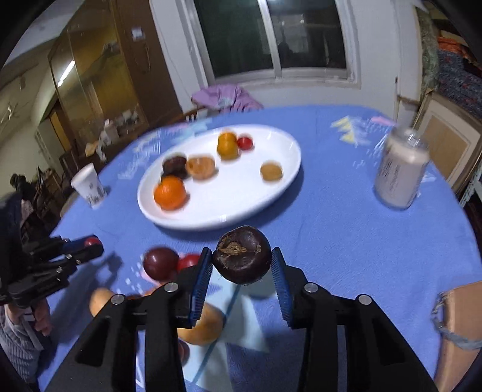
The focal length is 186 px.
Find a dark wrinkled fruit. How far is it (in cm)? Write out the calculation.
Location: (242, 255)
Edges: (222, 276), (264, 235)
Apparent size = sqrt((264 - 222)^2 + (276 - 235)^2) = 59 px
Actual size: about 3.9 cm
Distance = focal length * actual size / apparent size = 186 * 3.9 / 59 = 12.3 cm
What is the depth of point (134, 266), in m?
0.20
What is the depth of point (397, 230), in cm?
16.1
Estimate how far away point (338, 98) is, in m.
0.99
